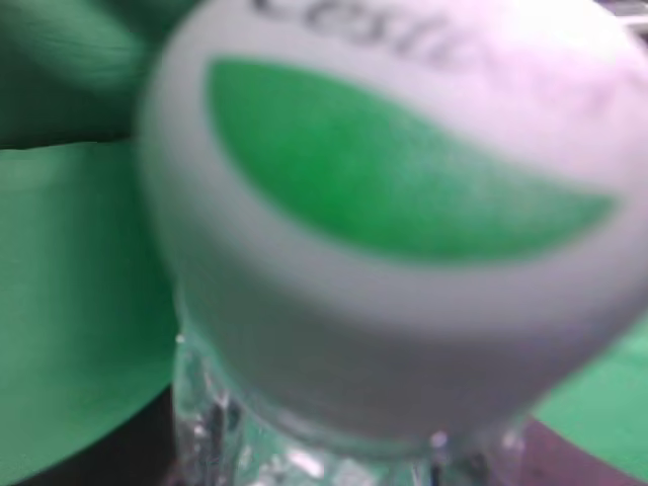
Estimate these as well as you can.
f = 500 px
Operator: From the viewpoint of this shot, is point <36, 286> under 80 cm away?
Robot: Yes
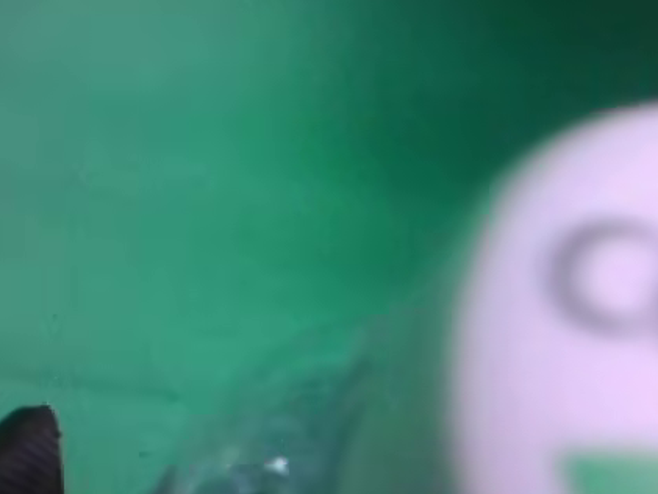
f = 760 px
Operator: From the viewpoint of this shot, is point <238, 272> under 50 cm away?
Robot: Yes
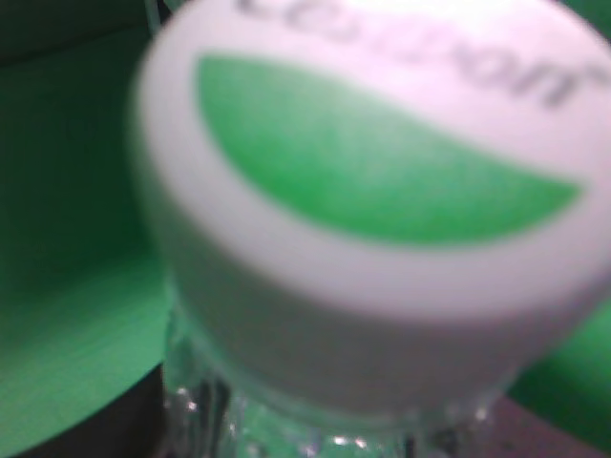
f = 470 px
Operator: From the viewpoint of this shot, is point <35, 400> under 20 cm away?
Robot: No
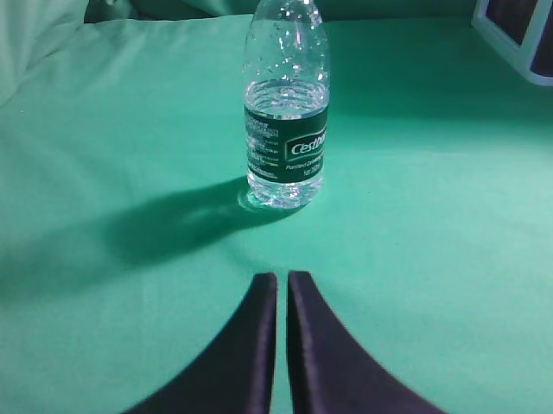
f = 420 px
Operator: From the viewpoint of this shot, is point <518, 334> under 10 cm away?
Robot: No
